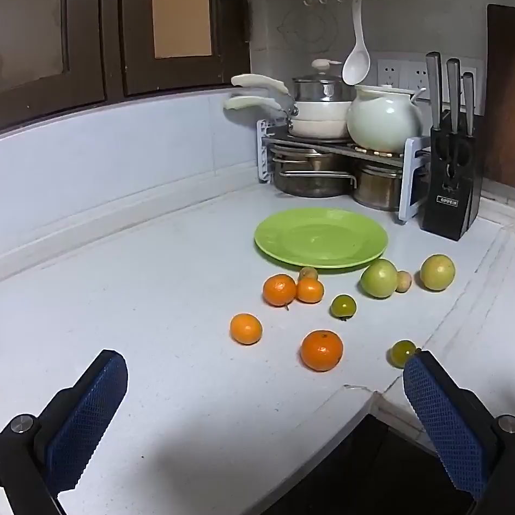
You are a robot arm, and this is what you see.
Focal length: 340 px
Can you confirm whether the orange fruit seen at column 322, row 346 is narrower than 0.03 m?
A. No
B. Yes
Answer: A
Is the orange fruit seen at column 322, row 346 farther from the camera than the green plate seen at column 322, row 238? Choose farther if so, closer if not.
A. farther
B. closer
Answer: B
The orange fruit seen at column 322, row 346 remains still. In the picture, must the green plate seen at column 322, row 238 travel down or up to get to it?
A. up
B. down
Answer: B
